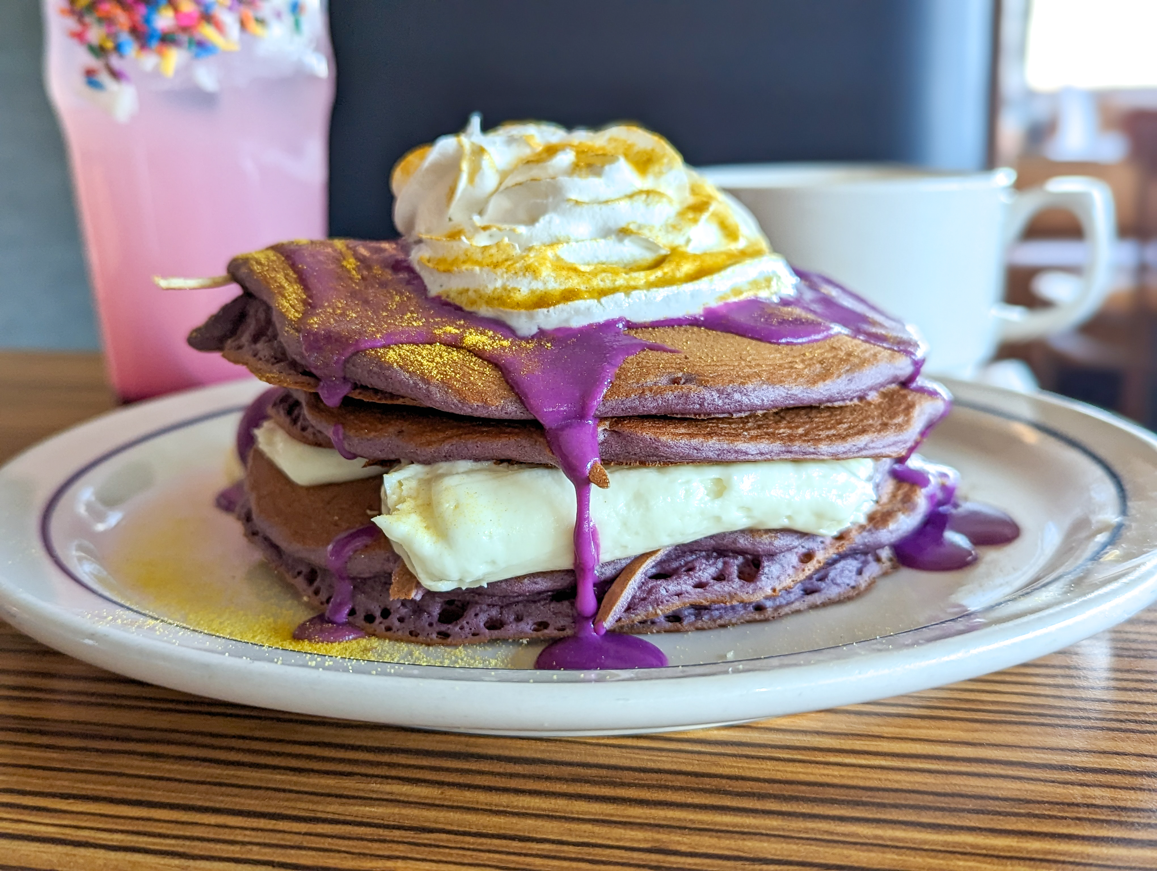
> depth of the white coffee mug @ 926,243
(A) 43.2 cm
(B) 9.8 cm
(C) 4.7 cm
(D) 20.6 cm
(A) 43.2 cm
> depth of pixel 520,697
(A) 22.4 cm
(B) 5.1 cm
(C) 2.5 cm
(D) 10.7 cm
(A) 22.4 cm
> depth of the cream cheese filling @ 624,514
(A) 26.8 cm
(B) 18.0 cm
(A) 26.8 cm
